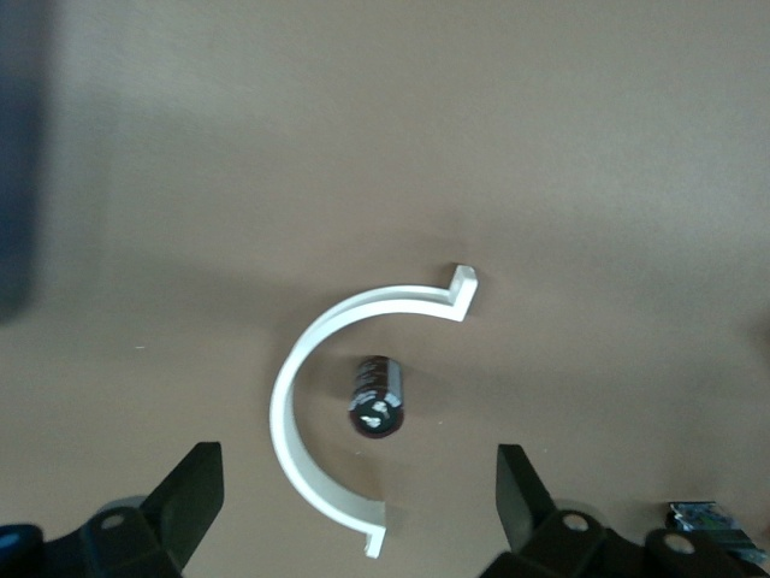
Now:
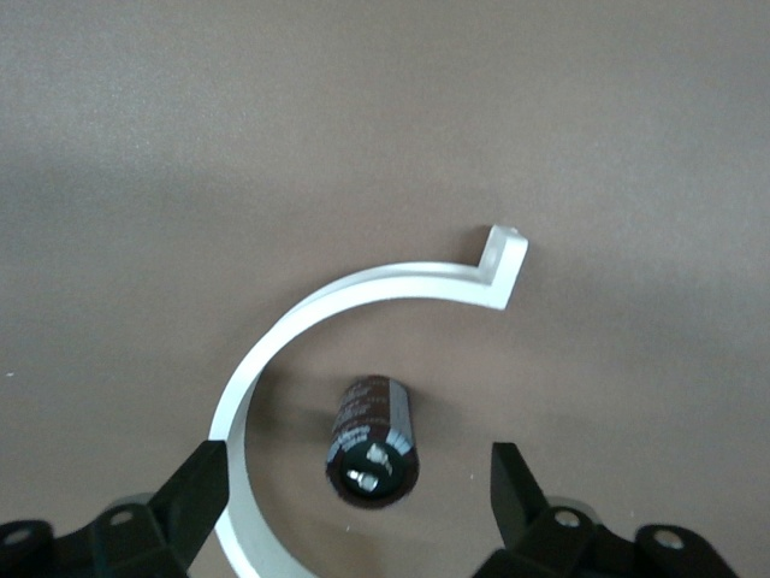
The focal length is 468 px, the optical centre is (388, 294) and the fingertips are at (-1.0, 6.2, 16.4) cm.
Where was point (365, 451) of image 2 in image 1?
[372, 404]
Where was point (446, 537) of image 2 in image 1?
[423, 461]
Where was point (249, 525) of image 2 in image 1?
[296, 448]
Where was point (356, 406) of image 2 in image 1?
[367, 377]
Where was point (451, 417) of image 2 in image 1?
[429, 383]
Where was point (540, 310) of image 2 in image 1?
[489, 318]
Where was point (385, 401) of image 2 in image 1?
[385, 374]
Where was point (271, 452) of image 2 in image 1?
[309, 402]
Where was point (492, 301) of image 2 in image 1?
[454, 316]
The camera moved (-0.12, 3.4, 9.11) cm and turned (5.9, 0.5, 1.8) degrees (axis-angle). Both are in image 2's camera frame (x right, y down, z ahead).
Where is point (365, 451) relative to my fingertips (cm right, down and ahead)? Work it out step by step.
Match in image 1: (372, 404)
Lens distortion: small
Without the rotation = (372, 404) rotated by (-5.9, -0.5, -1.8) degrees = (372, 457)
Disparity in x = 372 - 365 = 7 px, too small to triangulate
Depth ~ 14.0 cm
Right of the camera = (x - centre x) * depth / focal length = (365 - 388) * 14.0 / 468 = -0.7 cm
Down from the camera = (y - centre y) * depth / focal length = (451 - 294) * 14.0 / 468 = 4.7 cm
Offset = (right, down, depth) - fingertips = (-0.7, 4.7, 14.0) - (-1.0, 6.2, 16.4) = (0.3, -1.5, -2.4) cm
Between the fingers? maybe
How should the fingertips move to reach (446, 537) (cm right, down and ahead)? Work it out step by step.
Match in image 1: (423, 461)
Lens distortion: small
Without the rotation = (423, 461) rotated by (-5.9, -0.5, -1.8) degrees = (427, 516)
Disparity in y = 516 - 537 = -21 px
Pixels from centre = 516 - 294 = 222 px
Depth = (focal length * move down - pixels from centre * move ahead) / disparity = (468 * 3.4 - 222 * 9.11) / (-21) = (1591.2 - 2022.42) / (-21) = -431.22 / (-21) = 20.5 cm
Right of the camera ~ 2.6 cm
Down from the camera ~ 10.8 cm
Offset = (right, down, depth) - fingertips = (2.6, 10.8, 20.5) - (-1.0, 6.2, 16.4) = (3.6, 4.6, 4.1) cm
Between the fingers? no
